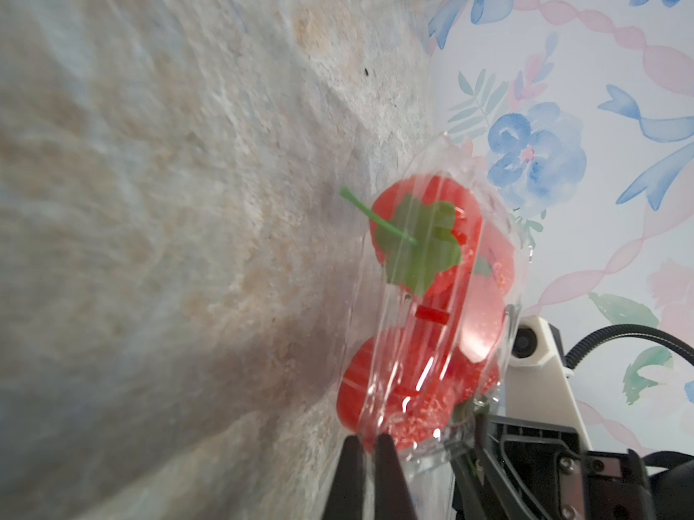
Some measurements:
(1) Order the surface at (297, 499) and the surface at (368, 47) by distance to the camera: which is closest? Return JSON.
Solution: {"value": "surface at (297, 499)"}
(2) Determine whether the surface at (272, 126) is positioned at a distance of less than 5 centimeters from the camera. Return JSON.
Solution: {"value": false}
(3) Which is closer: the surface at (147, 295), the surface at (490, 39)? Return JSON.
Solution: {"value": "surface at (147, 295)"}
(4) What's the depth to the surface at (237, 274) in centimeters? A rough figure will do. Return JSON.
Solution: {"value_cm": 9}
